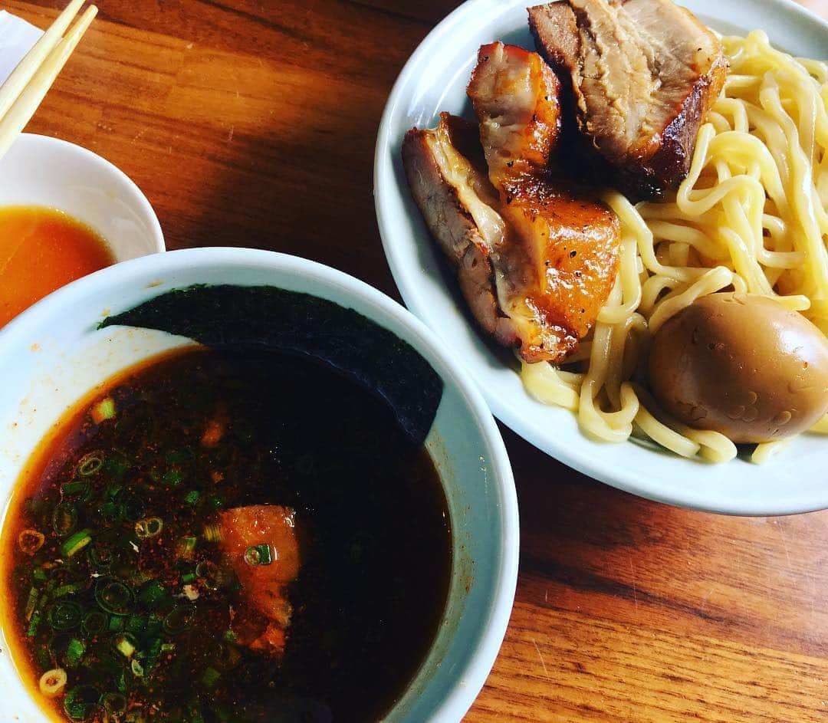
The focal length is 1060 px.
[request] what is distance of the charred pork slice at (540,206) to the camera
Use a full sentence.
[reply] Looking through the camera, the charred pork slice at (540,206) is about 0.349 m away.
[request] Tell me the distance from the viewpoint to the black seaweed. Use a full sentence.
[reply] Relative to the camera, the black seaweed sits at a depth of 0.305 m.
[request] How far is the black seaweed at (300,337) away from the charred pork slice at (540,206)? Use a full sentence.
[reply] Taking depth into account, the black seaweed at (300,337) and the charred pork slice at (540,206) are 0.097 m apart.
[request] How far does the camera sit from the surface at (409,566)? Use a full sentence.
[reply] From where the picture was taken, the surface at (409,566) is about 0.302 m away.
[request] depth from camera for the surface at (468,136)
Use a full sentence.
[reply] The surface at (468,136) appears at a camera distance of 0.364 m.
[request] Checking: how far is the surface at (192,188) from my camera right now? Tell me briefly.
[reply] The surface at (192,188) sits 0.374 m from the camera.
[request] Give the depth of the surface at (297,117) relative to the camera. Use a full sentence.
[reply] The image puts the surface at (297,117) at a depth of 0.388 m.
